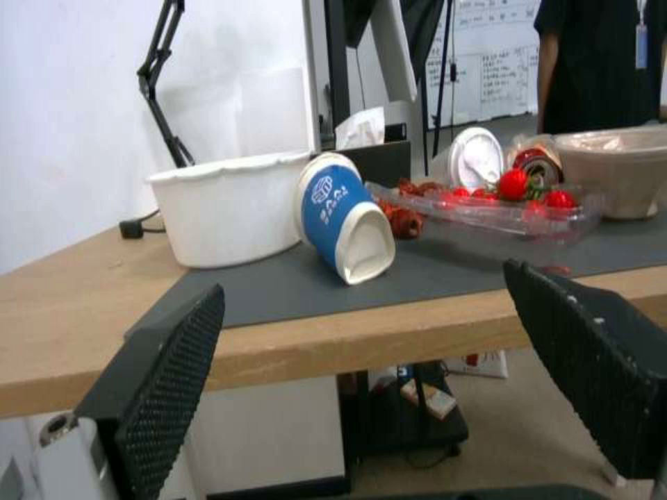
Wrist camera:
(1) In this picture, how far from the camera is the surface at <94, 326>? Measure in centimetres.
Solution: 30.8
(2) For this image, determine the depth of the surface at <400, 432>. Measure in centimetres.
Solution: 113.3
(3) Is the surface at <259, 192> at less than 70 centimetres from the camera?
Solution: Yes.
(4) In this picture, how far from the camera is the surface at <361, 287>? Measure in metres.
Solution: 0.302
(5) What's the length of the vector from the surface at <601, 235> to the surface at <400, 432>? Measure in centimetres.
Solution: 92.5
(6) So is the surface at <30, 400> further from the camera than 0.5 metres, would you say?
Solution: No.
